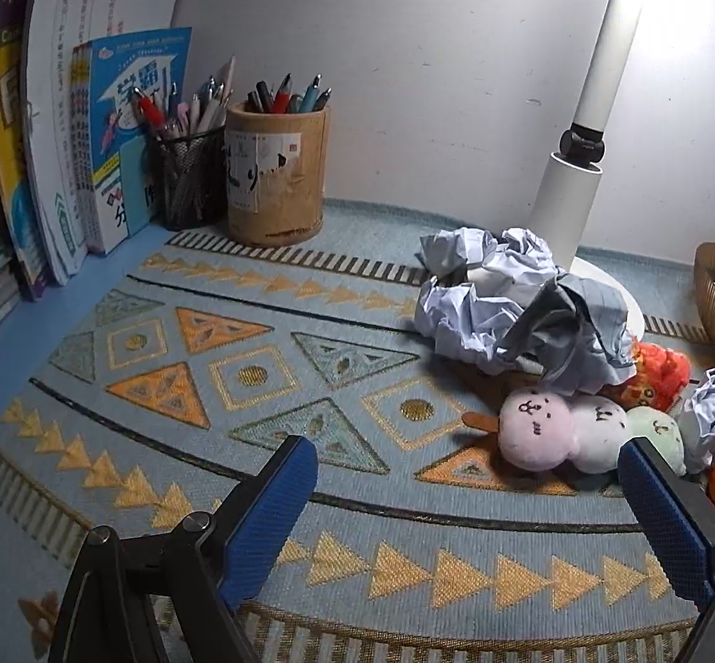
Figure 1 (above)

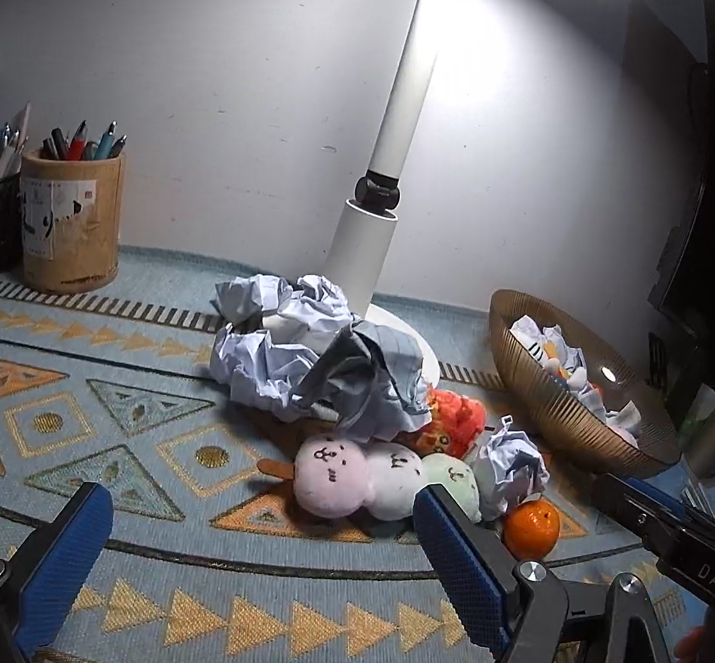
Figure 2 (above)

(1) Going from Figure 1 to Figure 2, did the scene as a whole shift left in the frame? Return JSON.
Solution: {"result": "yes"}
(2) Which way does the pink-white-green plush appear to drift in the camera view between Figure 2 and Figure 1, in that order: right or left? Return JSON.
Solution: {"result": "right"}
